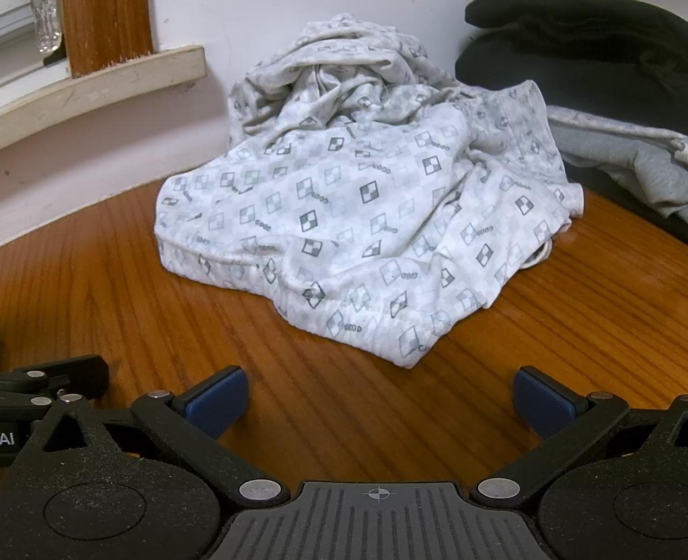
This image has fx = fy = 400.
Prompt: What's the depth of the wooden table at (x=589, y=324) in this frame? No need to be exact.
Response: 175 mm.

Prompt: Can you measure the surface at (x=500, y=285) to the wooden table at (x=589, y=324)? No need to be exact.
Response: 51 mm.

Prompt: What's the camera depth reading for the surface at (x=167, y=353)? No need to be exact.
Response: 179 mm.

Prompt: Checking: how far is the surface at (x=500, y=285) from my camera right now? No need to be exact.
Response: 184 mm.

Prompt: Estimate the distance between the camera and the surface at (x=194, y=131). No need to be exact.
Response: 346 mm.

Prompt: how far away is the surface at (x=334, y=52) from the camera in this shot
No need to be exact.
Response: 281 mm.

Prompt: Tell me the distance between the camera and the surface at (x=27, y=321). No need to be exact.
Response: 199 mm.

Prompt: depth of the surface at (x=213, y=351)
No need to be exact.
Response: 180 mm.

